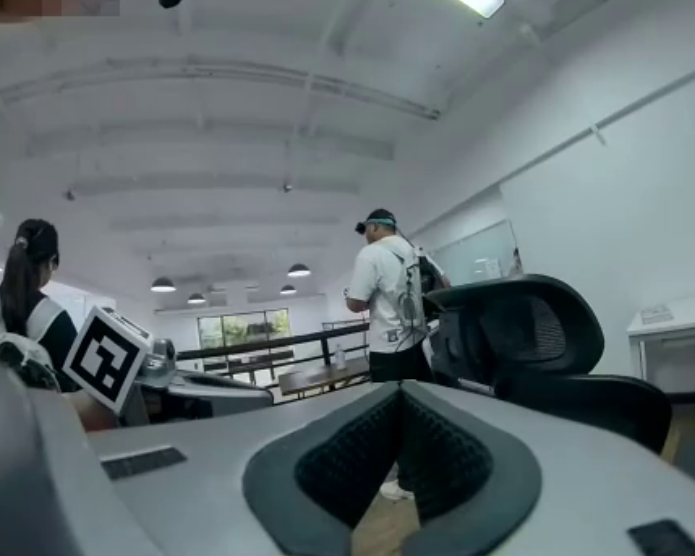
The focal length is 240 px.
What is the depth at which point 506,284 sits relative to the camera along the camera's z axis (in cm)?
27.9

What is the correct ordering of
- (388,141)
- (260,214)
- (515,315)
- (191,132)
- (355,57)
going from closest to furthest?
(515,315), (355,57), (191,132), (388,141), (260,214)

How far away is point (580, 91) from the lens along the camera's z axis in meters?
1.021

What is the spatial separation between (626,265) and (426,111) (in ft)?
8.773

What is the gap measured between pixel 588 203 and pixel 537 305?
1871 millimetres

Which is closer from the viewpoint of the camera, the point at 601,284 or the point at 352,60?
the point at 601,284

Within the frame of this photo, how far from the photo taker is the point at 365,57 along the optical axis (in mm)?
1867

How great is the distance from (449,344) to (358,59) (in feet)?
8.860

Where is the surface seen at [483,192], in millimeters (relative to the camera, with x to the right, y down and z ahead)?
(1396, -903, 2187)

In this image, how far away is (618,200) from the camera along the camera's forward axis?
39.27 inches

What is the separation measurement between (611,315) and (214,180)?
5.406 meters

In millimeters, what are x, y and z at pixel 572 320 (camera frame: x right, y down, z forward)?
(295, 63, 239)

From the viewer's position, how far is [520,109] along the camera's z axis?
1557mm

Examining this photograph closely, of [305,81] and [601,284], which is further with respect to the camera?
[305,81]

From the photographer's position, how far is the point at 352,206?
535.0cm

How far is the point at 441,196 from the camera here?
8.995 feet

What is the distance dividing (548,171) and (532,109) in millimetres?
606

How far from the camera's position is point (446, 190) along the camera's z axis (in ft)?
8.685

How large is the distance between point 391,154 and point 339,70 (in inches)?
71.04

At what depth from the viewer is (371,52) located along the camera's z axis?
5.928 ft

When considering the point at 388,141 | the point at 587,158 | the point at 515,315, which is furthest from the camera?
the point at 388,141

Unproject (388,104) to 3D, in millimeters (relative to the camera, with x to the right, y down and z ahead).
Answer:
(383, -1964, 2366)
